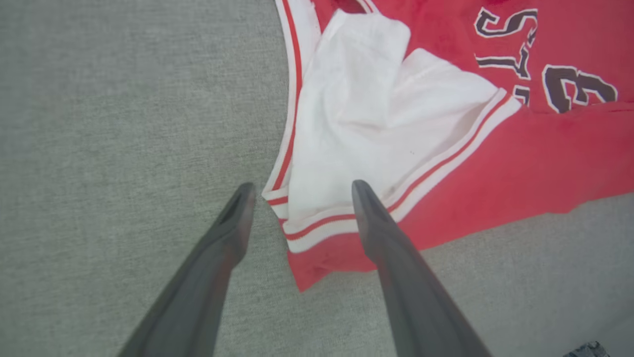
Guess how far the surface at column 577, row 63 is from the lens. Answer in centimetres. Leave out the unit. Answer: 19.5
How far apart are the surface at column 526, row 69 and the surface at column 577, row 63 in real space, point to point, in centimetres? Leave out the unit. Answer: 6.3
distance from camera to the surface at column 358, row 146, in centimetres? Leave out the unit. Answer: 13.7
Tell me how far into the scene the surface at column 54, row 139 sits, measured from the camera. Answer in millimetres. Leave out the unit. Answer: 127
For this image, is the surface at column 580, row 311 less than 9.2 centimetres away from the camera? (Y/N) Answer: N
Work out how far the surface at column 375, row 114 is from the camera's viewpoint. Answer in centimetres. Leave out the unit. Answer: 13.4
